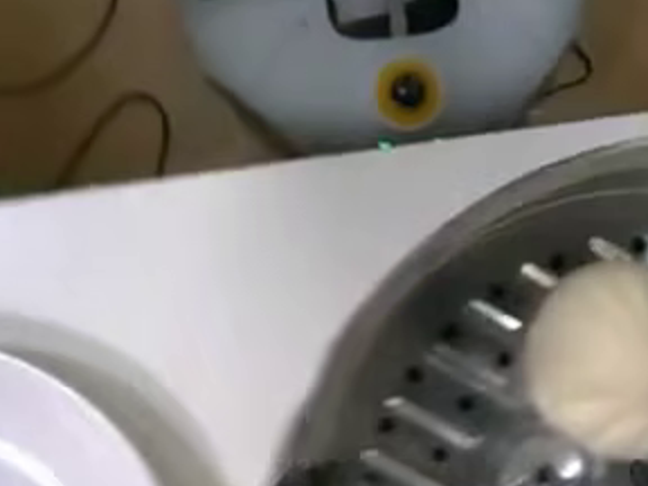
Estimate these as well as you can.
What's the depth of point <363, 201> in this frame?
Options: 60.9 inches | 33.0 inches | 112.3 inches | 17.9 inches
17.9 inches
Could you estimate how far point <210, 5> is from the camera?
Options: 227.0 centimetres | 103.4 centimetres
103.4 centimetres
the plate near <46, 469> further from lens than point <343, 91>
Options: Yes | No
No
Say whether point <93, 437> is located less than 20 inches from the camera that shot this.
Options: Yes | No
Yes
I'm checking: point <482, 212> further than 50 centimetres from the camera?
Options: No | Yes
No
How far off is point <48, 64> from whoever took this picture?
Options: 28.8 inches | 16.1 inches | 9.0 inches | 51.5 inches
51.5 inches
